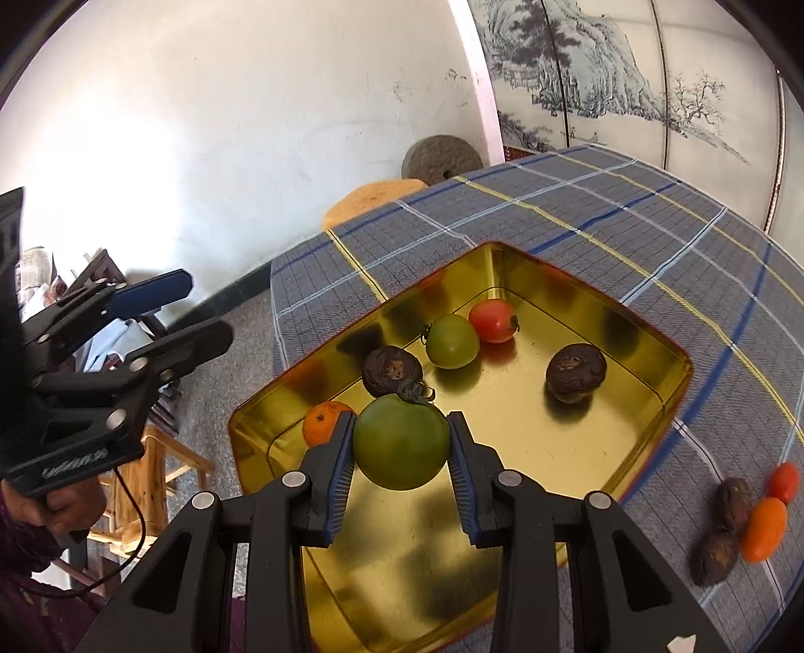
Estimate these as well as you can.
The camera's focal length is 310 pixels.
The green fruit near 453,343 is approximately 3.5 centimetres in width.
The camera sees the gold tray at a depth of 13.9 centimetres.
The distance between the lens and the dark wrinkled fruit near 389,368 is 19.6 centimetres.
